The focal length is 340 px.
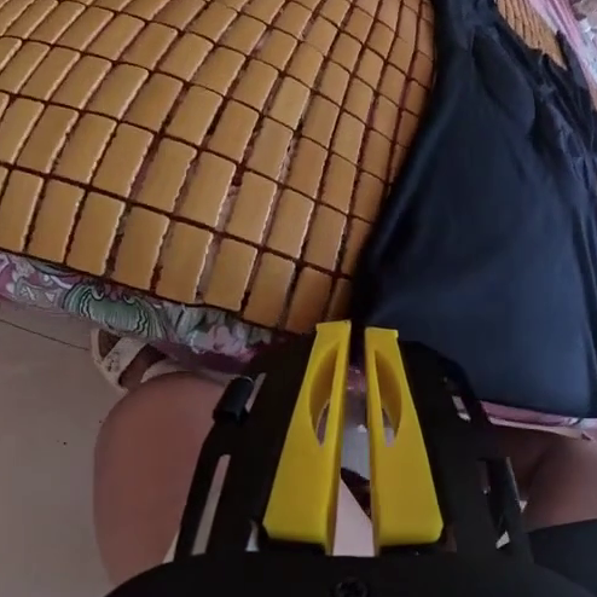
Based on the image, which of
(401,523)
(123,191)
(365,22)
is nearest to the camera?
(401,523)

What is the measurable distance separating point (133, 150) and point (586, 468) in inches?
26.15

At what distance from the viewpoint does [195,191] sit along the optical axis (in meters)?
0.176

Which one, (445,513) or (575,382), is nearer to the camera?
(445,513)

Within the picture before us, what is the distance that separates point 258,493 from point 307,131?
20.9 centimetres

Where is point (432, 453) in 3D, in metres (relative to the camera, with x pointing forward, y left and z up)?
(0.069, -0.030, -0.036)

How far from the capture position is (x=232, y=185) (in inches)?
7.28

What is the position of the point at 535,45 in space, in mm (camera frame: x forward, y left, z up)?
(429, -412, 493)

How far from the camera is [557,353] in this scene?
11.49 inches

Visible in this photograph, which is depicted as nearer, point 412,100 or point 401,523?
point 401,523

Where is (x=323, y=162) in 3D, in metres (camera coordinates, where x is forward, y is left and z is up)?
(0.212, -0.014, 0.088)

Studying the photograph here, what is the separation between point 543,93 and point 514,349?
426 millimetres

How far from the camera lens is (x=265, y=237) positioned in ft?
0.622

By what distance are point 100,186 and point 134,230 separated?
30 mm

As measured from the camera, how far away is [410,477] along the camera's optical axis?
0.210 feet

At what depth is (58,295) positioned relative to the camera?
0.559 feet

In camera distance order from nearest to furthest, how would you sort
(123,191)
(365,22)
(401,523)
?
(401,523) → (123,191) → (365,22)

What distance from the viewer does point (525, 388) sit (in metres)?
0.264

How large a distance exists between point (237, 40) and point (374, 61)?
0.118 meters

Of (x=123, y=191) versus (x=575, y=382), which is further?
(x=575, y=382)

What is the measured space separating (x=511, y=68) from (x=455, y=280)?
1.055ft

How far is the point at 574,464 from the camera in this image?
0.378m

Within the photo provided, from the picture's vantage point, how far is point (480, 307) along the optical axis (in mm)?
244
